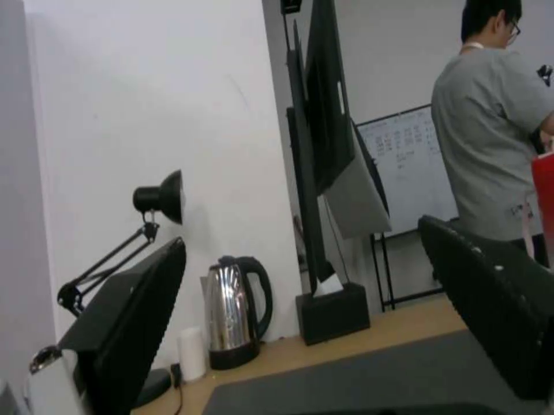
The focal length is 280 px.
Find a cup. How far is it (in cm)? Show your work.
Location: (189, 340)
Edge pixels: (179, 356), (204, 353)
Size in pixels = √((204 - 179)² + (356 - 353)²) = 25 px
Real size ≈ 6.7 cm
Distance from the camera = focal length × real size / size in pixels = 280 × 6.7 / 25 = 75.0 cm
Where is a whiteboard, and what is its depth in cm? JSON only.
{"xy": [401, 142], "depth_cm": 275.6}
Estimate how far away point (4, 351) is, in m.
0.789
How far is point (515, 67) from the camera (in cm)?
106.7
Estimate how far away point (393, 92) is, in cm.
311.0
